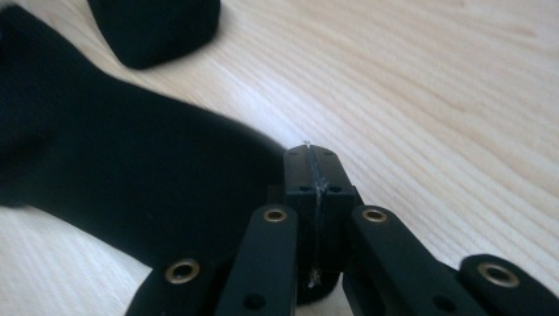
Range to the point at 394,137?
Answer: Roughly 15.6 centimeters
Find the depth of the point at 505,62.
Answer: Roughly 18.4 centimeters
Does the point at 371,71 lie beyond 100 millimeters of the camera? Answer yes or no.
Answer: Yes
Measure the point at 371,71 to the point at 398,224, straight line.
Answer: Roughly 13.4 centimeters
